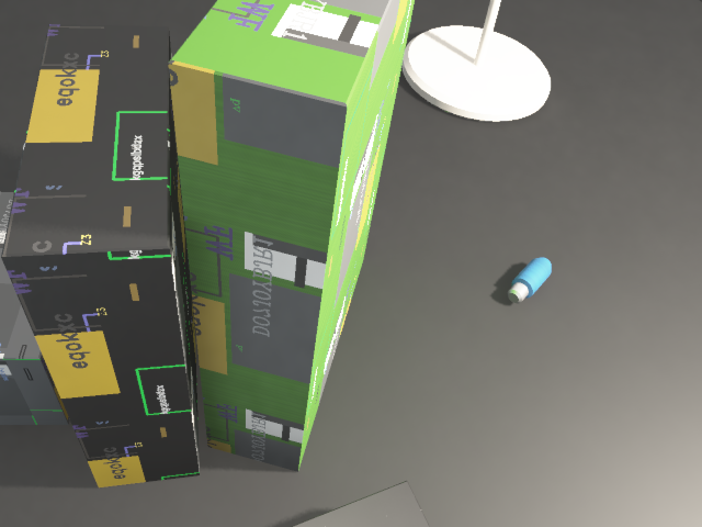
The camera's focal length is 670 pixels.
- closer to viewer the plug at (529, 279) vs the box at (109, 250): the box
- which farther pixel (145, 87) or pixel (133, 231): pixel (145, 87)
- depth of pixel (226, 219): 10.4 inches
- pixel (250, 184) distance from viewpoint: 9.8 inches
- camera range to pixel (384, 19): 9.9 inches
- nearer of pixel (297, 464) and pixel (314, 47): pixel (314, 47)
